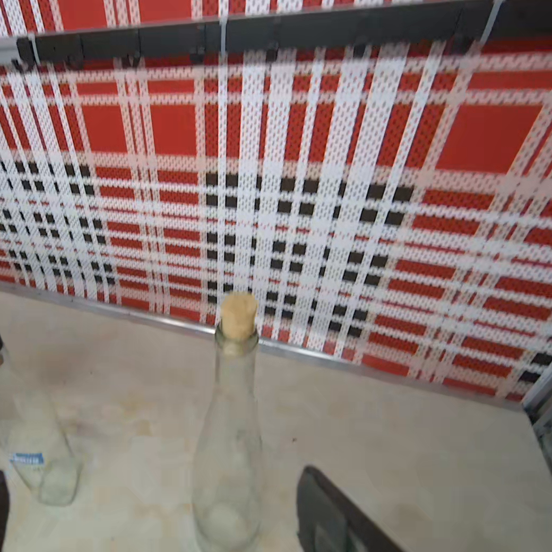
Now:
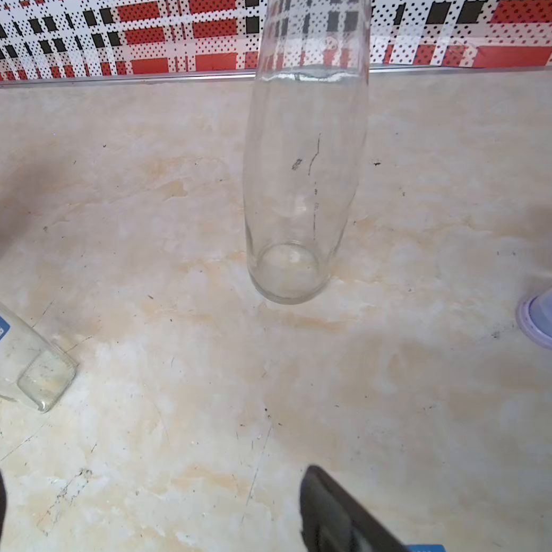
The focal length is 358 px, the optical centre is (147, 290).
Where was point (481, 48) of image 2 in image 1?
[365, 354]
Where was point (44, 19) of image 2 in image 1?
[60, 258]
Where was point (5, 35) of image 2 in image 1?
[26, 258]
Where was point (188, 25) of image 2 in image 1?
[166, 288]
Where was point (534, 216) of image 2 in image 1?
[400, 513]
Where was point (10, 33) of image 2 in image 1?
[30, 258]
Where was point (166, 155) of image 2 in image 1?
[140, 393]
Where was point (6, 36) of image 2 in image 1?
[27, 259]
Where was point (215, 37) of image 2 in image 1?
[185, 299]
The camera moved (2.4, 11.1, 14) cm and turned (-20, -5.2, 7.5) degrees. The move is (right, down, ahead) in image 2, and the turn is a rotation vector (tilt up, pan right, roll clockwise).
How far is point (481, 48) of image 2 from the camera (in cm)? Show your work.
Same point in image 1: (365, 354)
Lens distortion: small, but non-square pixels can throw off triangulation
Depth ~ 42.5 cm
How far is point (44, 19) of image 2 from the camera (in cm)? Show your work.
Same point in image 1: (60, 258)
Lens distortion: small, but non-square pixels can throw off triangulation
Depth ~ 60.3 cm
